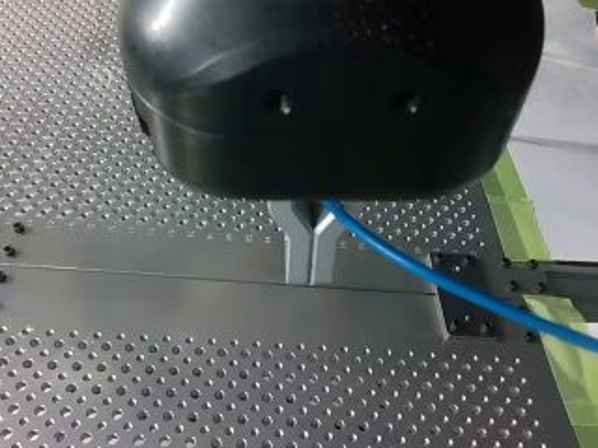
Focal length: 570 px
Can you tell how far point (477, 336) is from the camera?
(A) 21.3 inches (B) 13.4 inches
(A) 21.3 inches
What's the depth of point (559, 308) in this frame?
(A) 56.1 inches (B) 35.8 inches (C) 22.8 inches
(C) 22.8 inches
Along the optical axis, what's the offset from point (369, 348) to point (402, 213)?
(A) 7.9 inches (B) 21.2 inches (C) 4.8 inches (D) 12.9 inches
(C) 4.8 inches
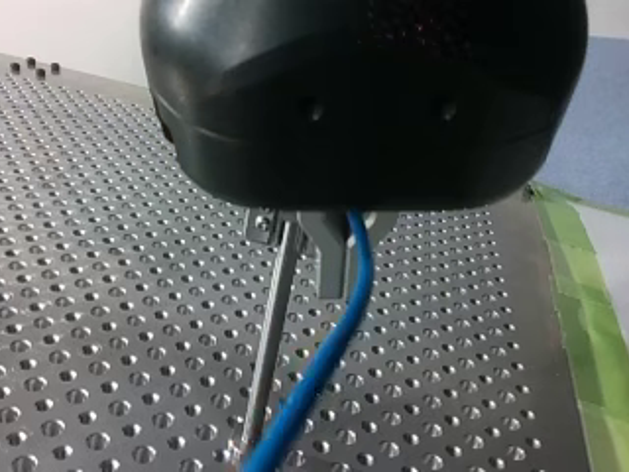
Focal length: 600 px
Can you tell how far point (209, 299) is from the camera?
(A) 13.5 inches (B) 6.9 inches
(A) 13.5 inches
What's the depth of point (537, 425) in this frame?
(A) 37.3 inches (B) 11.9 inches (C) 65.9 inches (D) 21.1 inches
(B) 11.9 inches
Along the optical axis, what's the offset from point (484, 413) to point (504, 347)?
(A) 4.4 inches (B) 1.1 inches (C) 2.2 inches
(C) 2.2 inches
